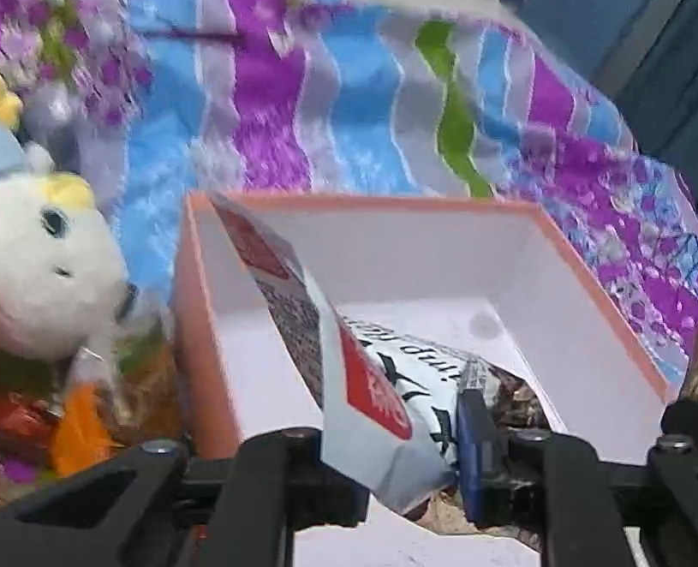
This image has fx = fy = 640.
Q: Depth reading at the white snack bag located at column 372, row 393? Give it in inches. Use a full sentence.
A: The camera depth at the white snack bag located at column 372, row 393 is 4 inches.
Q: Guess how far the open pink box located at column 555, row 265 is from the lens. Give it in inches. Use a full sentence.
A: The distance between the lens and the open pink box located at column 555, row 265 is 21 inches.
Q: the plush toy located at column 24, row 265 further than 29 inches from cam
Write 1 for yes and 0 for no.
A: 0
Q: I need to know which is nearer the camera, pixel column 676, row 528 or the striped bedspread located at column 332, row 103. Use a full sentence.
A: Of pixel column 676, row 528 and the striped bedspread located at column 332, row 103, nearest the camera position is pixel column 676, row 528.
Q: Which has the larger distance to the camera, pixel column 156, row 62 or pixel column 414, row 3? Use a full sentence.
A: Of pixel column 156, row 62 and pixel column 414, row 3, the more remote from the camera is pixel column 414, row 3.
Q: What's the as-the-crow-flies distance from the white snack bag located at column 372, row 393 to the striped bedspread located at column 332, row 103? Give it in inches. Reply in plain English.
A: Straight-line distance, the white snack bag located at column 372, row 393 to the striped bedspread located at column 332, row 103: 24 inches.
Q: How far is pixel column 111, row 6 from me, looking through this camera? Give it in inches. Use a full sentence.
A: From the look of it, pixel column 111, row 6 is 22 inches from the camera.
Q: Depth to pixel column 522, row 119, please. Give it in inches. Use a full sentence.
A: The camera is separated from pixel column 522, row 119 by 32 inches.
